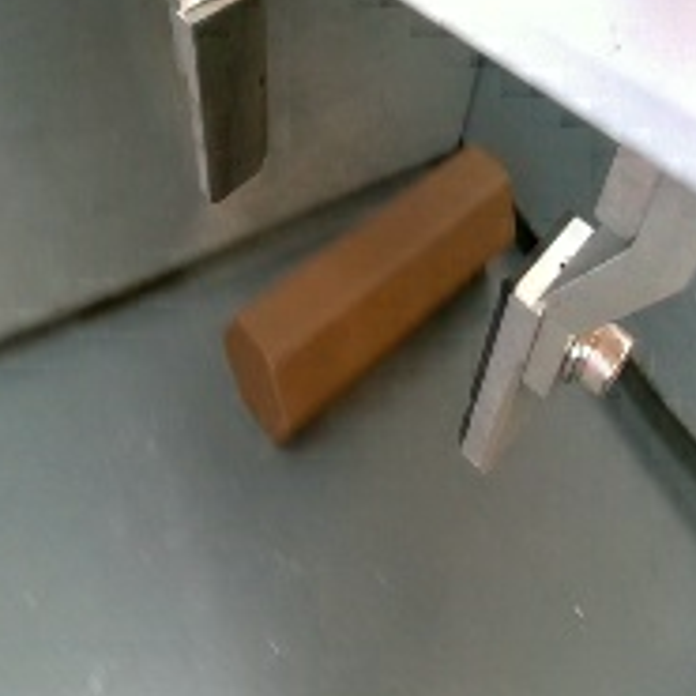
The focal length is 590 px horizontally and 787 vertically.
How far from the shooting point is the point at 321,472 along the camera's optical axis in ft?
0.566

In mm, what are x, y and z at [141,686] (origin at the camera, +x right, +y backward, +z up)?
(-51, -137, -62)

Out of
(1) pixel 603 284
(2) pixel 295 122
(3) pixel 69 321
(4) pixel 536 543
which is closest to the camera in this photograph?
(1) pixel 603 284

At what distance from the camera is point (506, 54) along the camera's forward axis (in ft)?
0.269

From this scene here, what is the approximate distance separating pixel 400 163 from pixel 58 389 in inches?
5.38

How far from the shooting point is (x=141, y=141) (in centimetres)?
18.8

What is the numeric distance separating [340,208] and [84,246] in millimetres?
91

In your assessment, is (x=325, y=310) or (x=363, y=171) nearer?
(x=325, y=310)

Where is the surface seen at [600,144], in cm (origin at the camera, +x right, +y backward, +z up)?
(8.6, -21.1, 5.2)

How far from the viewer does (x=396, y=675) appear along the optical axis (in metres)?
0.146

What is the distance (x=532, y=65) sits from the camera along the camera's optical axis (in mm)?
80

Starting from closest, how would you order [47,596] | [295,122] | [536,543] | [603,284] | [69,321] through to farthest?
[603,284], [47,596], [536,543], [69,321], [295,122]

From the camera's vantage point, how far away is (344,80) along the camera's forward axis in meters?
0.217

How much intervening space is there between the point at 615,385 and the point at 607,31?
146 millimetres

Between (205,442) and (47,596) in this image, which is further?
(205,442)

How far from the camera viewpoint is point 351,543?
162 mm

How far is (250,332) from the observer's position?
15.7 centimetres

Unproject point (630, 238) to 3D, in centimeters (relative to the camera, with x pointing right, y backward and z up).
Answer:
(4.5, -9.7, 1.3)

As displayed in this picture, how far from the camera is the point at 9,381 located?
0.580ft

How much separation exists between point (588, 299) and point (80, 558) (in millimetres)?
132

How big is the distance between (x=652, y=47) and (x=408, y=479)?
0.119m

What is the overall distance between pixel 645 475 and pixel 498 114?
0.375ft

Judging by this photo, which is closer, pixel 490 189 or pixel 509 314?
pixel 509 314
